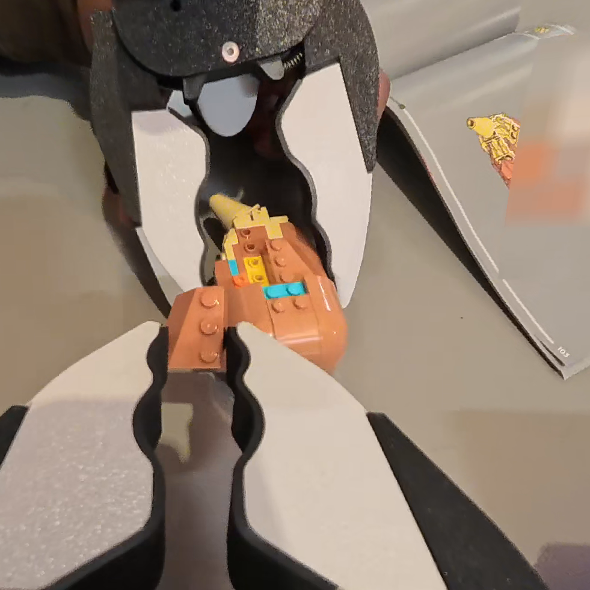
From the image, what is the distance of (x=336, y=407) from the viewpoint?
9.8 cm

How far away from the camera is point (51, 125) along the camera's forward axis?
0.870ft

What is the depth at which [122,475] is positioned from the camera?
2.86 inches

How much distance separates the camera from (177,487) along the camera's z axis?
7.15 inches

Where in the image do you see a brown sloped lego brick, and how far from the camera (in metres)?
(197, 331), 0.137 metres

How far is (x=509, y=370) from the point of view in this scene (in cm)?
23.8

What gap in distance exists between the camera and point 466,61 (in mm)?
301

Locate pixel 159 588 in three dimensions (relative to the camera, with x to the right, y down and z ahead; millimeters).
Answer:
(-51, 110, 162)

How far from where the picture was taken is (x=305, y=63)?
0.623 feet

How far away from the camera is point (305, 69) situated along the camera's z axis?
191mm

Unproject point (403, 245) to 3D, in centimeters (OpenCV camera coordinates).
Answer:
(5.0, -2.2, 26.4)
